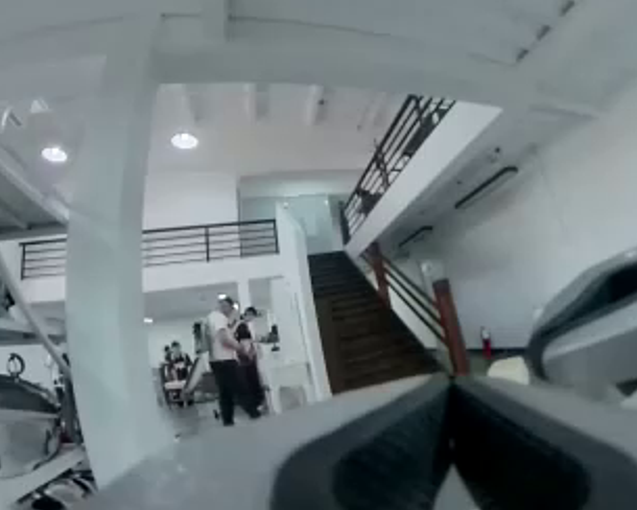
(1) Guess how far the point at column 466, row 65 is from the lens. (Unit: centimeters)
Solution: Somewhere near 172.2 cm.
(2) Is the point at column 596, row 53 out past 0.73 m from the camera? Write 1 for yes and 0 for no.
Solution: 1
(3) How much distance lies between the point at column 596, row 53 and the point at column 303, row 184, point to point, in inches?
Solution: I get 267.4 in.
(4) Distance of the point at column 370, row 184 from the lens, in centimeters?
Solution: Close to 630.6 cm.
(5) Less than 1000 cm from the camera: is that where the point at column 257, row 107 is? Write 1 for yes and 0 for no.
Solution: 1
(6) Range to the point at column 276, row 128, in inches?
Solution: I'd estimate 295.2 in.
